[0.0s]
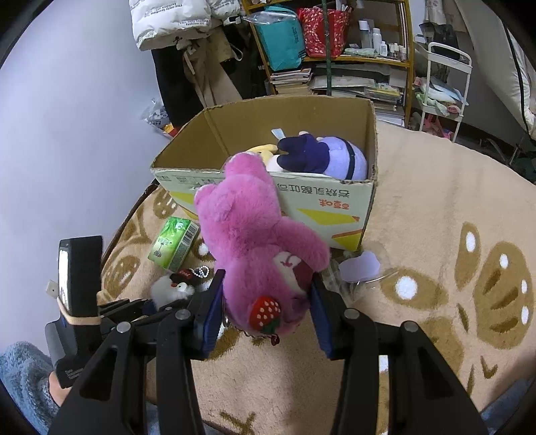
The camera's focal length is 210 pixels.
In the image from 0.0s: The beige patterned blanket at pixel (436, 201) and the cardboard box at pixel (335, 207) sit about 18.8 centimetres from each other.
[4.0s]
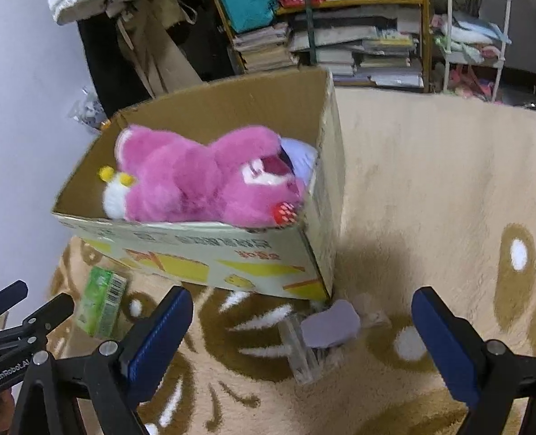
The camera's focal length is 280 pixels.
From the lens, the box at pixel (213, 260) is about 16.9 centimetres away.
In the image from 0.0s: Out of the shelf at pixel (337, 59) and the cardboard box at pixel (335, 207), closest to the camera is the cardboard box.
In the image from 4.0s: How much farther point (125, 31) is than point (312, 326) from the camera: 50.3 centimetres.
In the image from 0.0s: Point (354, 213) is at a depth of 15.7 centimetres.
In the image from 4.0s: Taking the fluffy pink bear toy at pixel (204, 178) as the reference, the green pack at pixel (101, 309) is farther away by 9.8 centimetres.
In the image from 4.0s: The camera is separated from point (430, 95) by 30.8 centimetres.
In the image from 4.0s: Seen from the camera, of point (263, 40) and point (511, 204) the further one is point (263, 40).
